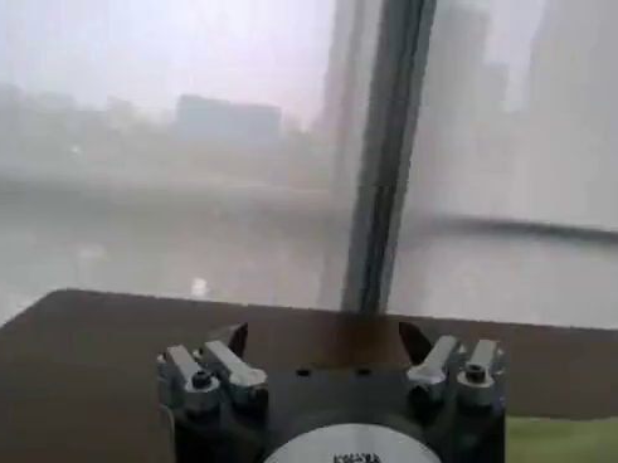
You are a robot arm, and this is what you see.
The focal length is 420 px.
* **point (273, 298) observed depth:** 85 cm
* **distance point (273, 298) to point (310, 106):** 39 cm
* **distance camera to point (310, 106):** 77 cm
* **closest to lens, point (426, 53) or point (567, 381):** point (567, 381)
